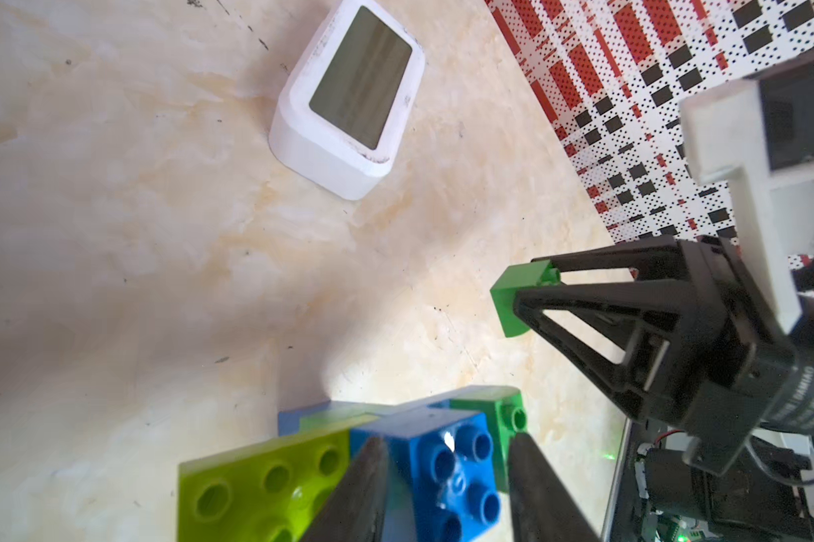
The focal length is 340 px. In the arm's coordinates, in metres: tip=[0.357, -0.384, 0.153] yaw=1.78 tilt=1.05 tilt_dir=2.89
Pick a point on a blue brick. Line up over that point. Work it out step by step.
Blue brick: at (443, 507)
Where the gripper would land: (442, 452)
Error right in the picture ≈ 0.001 m
Error up in the picture ≈ -0.014 m
Picture right, in the arm's axes = (cos(yaw), sin(yaw)) = (cos(1.78), sin(1.78)) = (-0.208, 0.978)
Picture up, in the arm's axes = (-sin(yaw), cos(yaw)) = (-0.978, -0.208)
Move = error right × picture right + error up × picture up = 0.001 × (-0.208, 0.978) + (-0.014) × (-0.978, -0.208) = (0.013, 0.004) m
Target = tip + move = (0.357, -0.384) + (0.013, 0.004) = (0.370, -0.380) m
Distance to move = √(0.013² + 0.004²) = 0.014 m
Lined up already (within 0.02 m)? 0.014 < 0.02, so yes
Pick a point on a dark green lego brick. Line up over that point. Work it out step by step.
Dark green lego brick: at (526, 275)
Where the gripper would land: (442, 452)
Error right in the picture ≈ 0.081 m
Error up in the picture ≈ 0.080 m
Picture right, in the arm's axes = (cos(yaw), sin(yaw)) = (cos(1.78), sin(1.78)) = (-0.208, 0.978)
Picture up, in the arm's axes = (-sin(yaw), cos(yaw)) = (-0.978, -0.208)
Move = error right × picture right + error up × picture up = 0.081 × (-0.208, 0.978) + 0.080 × (-0.978, -0.208) = (-0.095, 0.063) m
Target = tip + move = (0.357, -0.384) + (-0.095, 0.063) = (0.262, -0.321) m
Distance to move = √((-0.095)² + 0.063²) = 0.114 m
Lined up already (within 0.02 m)? 0.114 ≥ 0.02, so no
